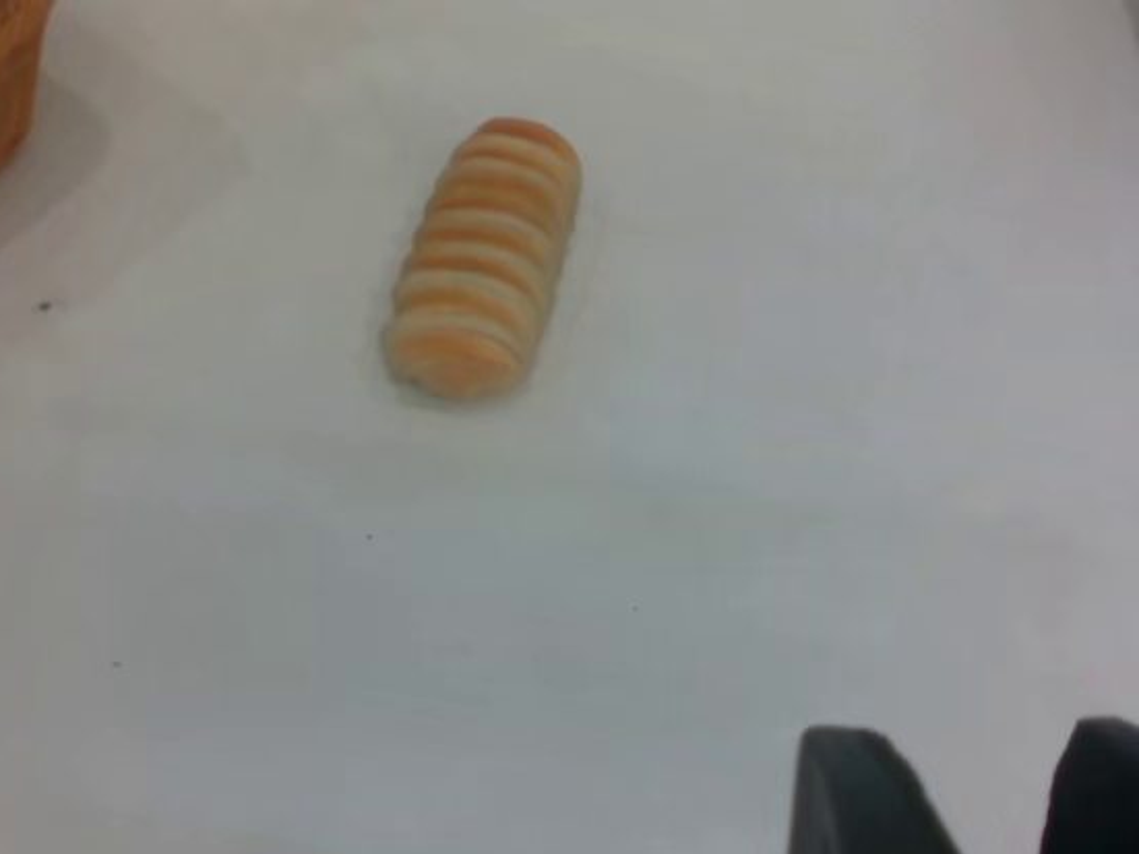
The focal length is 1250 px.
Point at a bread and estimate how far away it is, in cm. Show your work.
Pixel: (474, 290)
Endpoints: (417, 234), (555, 284)
Size in pixels = sqrt((555 - 417)^2 + (284 - 234)^2) = 147 px
Physical size ≈ 6.1 cm
Distance from the camera = focal length * physical size / size in pixels = 1250 * 6.1 / 147 = 51.9 cm
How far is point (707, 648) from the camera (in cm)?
46.6
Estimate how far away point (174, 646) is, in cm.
45.2
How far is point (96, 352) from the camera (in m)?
0.513
